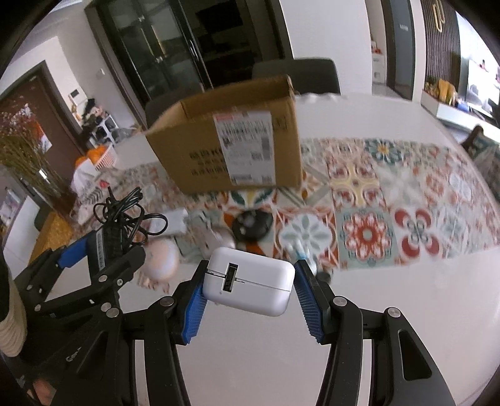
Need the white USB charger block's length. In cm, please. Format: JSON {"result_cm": 4.2}
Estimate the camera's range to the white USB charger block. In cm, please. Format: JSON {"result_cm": 8.6}
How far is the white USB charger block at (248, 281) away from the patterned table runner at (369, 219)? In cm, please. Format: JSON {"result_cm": 24.0}
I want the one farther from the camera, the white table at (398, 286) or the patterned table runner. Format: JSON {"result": "patterned table runner"}
